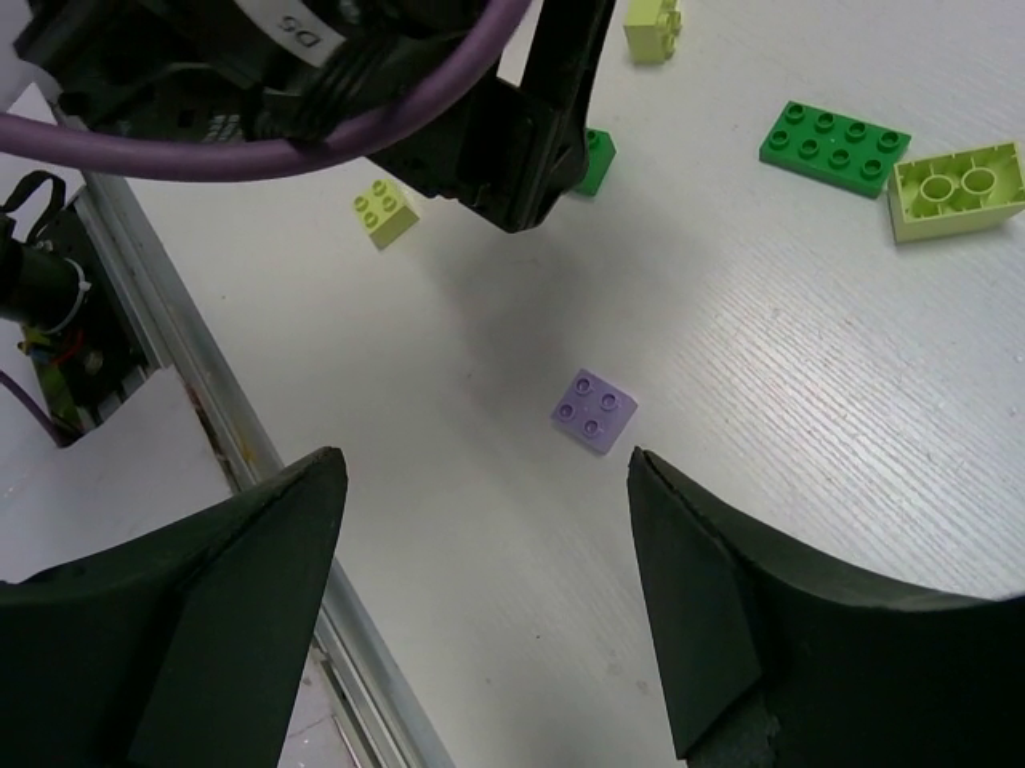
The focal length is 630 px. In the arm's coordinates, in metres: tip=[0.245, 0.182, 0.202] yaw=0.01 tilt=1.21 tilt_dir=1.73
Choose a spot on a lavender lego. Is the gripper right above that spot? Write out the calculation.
Lavender lego: pixel (593, 412)
Going straight down, the gripper lands at: (637, 528)
Error right in the picture ≈ -0.015 m
Error up in the picture ≈ 0.058 m
Picture right, in the arm's axes = (cos(yaw), sin(yaw)) = (cos(0.01), sin(0.01)) = (1.000, 0.010)
Picture up, in the arm's axes = (-sin(yaw), cos(yaw)) = (-0.010, 1.000)
Move = error right × picture right + error up × picture up = -0.015 × (1.000, 0.010) + 0.058 × (-0.010, 1.000) = (-0.016, 0.058) m
Goal = tip + move = (0.245, 0.182) + (-0.016, 0.058) = (0.229, 0.240) m
Length of the move = √((-0.016)² + 0.058²) = 0.060 m
Lined up (within 0.02 m)? 0.060 ≥ 0.02, so no
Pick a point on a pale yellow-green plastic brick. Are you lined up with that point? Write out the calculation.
Pale yellow-green plastic brick: pixel (955, 192)
Going straight down, the gripper lands at: (637, 528)
Error right in the picture ≈ 0.156 m
Error up in the picture ≈ 0.143 m
Picture right, in the arm's axes = (cos(yaw), sin(yaw)) = (cos(0.01), sin(0.01)) = (1.000, 0.010)
Picture up, in the arm's axes = (-sin(yaw), cos(yaw)) = (-0.010, 1.000)
Move = error right × picture right + error up × picture up = 0.156 × (1.000, 0.010) + 0.143 × (-0.010, 1.000) = (0.155, 0.145) m
Goal = tip + move = (0.245, 0.182) + (0.155, 0.145) = (0.400, 0.327) m
Length of the move = √(0.155² + 0.145²) = 0.212 m
Lined up (within 0.02 m)? 0.212 ≥ 0.02, so no
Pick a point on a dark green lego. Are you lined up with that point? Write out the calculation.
Dark green lego: pixel (849, 152)
Going straight down, the gripper lands at: (637, 528)
Error right in the picture ≈ 0.119 m
Error up in the picture ≈ 0.181 m
Picture right, in the arm's axes = (cos(yaw), sin(yaw)) = (cos(0.01), sin(0.01)) = (1.000, 0.010)
Picture up, in the arm's axes = (-sin(yaw), cos(yaw)) = (-0.010, 1.000)
Move = error right × picture right + error up × picture up = 0.119 × (1.000, 0.010) + 0.181 × (-0.010, 1.000) = (0.117, 0.182) m
Goal = tip + move = (0.245, 0.182) + (0.117, 0.182) = (0.362, 0.364) m
Length of the move = √(0.117² + 0.182²) = 0.216 m
Lined up (within 0.02 m)? 0.216 ≥ 0.02, so no
